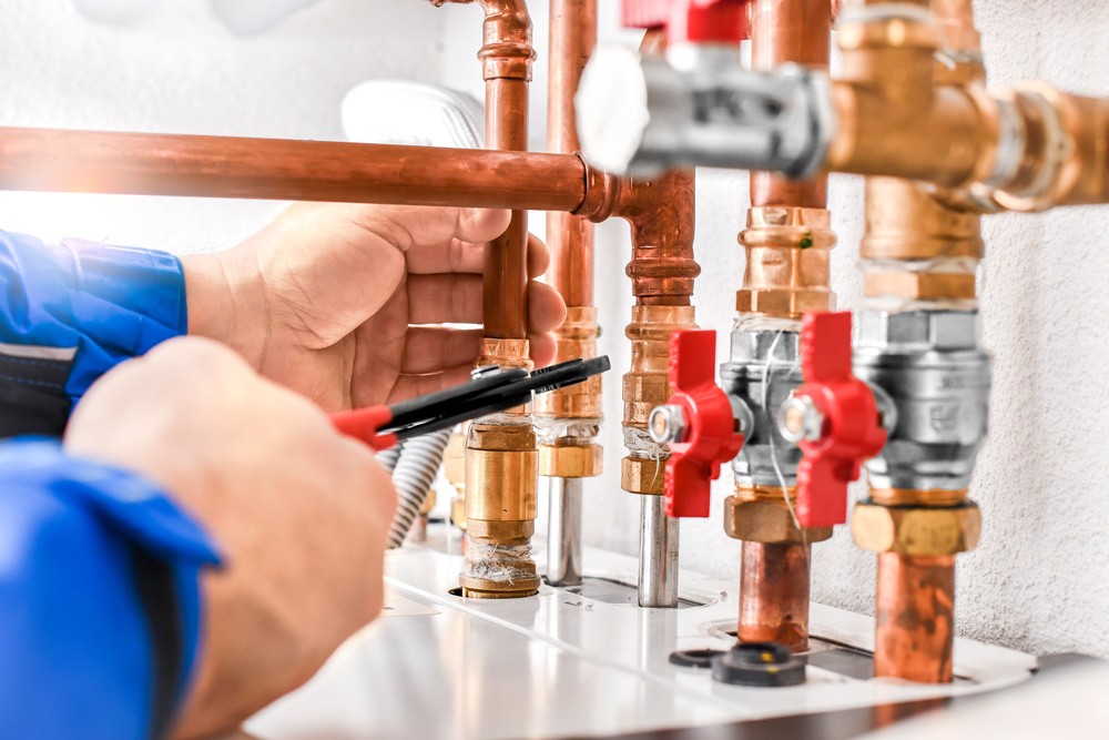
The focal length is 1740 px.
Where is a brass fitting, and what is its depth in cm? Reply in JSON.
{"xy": [501, 492], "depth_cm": 63.5}
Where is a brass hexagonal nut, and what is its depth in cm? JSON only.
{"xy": [916, 528], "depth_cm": 47.5}
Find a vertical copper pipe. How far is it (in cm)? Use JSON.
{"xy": [915, 617], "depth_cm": 48.6}
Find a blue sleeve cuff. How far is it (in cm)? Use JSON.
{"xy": [120, 304], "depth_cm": 70.0}
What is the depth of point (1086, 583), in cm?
55.5
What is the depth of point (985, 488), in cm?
59.5
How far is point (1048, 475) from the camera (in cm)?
56.9
